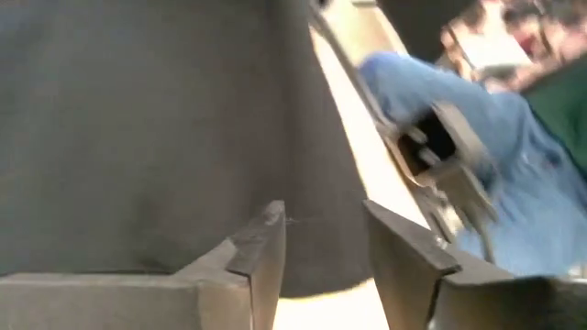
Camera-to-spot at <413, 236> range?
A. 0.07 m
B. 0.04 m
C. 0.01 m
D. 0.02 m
A. 0.07 m

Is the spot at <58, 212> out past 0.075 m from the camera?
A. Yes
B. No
A. Yes

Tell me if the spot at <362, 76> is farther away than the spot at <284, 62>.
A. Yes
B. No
A. Yes

